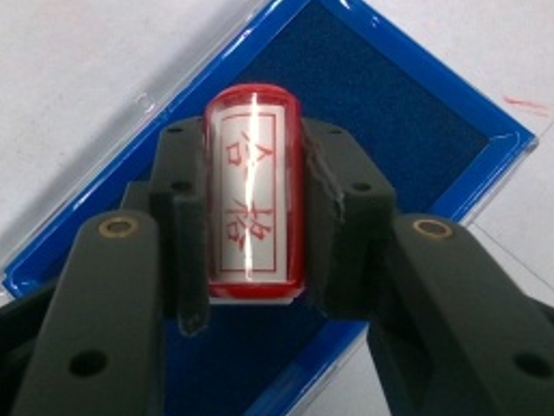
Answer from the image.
**Question:** Which is farther from the spot the photo was taken from, the spot at x=197, y=279 or the spot at x=186, y=91?
Options: the spot at x=186, y=91 | the spot at x=197, y=279
**Answer:** the spot at x=186, y=91

**Question:** Which is nearest the camera out of the spot at x=164, y=24 and the spot at x=238, y=393?
Options: the spot at x=164, y=24 | the spot at x=238, y=393
**Answer:** the spot at x=238, y=393

**Question:** Roughly how far is the spot at x=186, y=91 from the spot at x=197, y=279 in the actual scene?
Options: 13.7cm | 6.8cm
**Answer:** 6.8cm

**Question:** Along the viewing direction, how far away is the spot at x=460, y=57?
Options: 9.2cm | 15.9cm
**Answer:** 15.9cm

